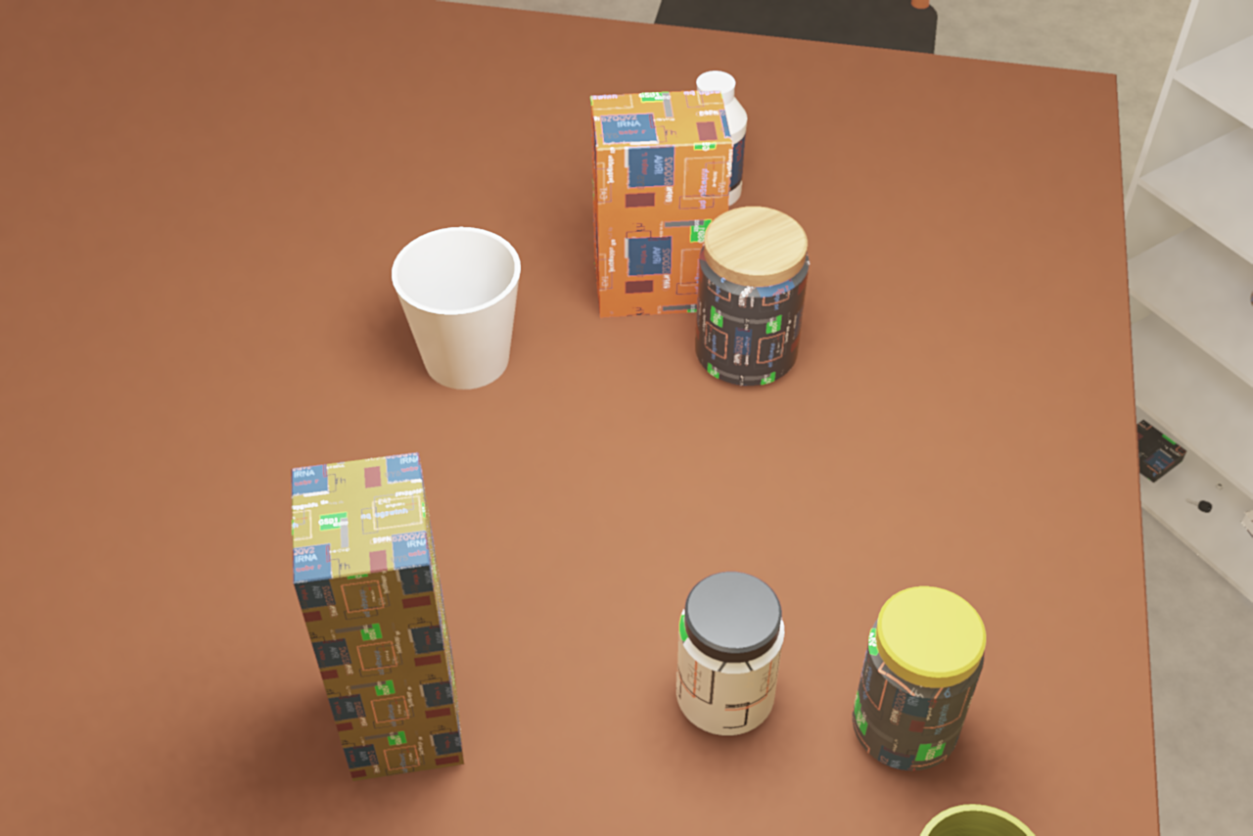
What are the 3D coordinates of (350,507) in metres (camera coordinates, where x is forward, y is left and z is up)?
(0.731, 0.141, -0.046)

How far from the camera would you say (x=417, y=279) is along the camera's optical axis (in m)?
1.053

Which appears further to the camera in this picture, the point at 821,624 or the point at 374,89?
the point at 374,89

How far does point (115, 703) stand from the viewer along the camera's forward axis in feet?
2.915

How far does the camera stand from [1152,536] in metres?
2.151

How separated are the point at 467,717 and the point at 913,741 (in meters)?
0.270

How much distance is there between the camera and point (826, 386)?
1068 mm

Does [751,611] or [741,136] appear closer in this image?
[751,611]

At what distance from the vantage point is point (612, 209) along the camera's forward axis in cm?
103.6

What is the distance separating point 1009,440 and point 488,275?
400 millimetres

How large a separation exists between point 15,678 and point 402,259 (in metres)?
0.380

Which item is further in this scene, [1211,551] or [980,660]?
[1211,551]

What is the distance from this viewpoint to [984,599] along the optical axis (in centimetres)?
94.0

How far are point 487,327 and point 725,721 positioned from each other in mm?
333

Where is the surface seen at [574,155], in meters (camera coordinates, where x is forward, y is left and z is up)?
(1.253, 0.046, 0.231)

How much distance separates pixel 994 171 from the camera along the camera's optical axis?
4.057 ft

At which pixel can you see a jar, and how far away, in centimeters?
[751, 296], 99.3 centimeters

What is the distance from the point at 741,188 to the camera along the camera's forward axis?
48.11 inches
